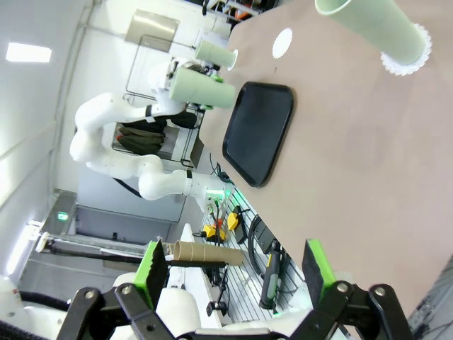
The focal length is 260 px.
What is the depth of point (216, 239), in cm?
110.2
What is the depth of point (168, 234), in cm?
541.3
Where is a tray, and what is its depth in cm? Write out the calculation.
Position in the image: (259, 132)
Opposite edges: (240, 176), (273, 84)
Apparent size = √((273 - 240)² + (176 - 84)²) = 98 px
Actual size ≈ 26.6 cm
Depth = focal length · actual size / apparent size = 260 · 26.6 / 98 = 70.6 cm
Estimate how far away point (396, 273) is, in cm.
26.5
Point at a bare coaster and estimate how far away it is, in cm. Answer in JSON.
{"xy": [282, 44], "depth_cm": 64.3}
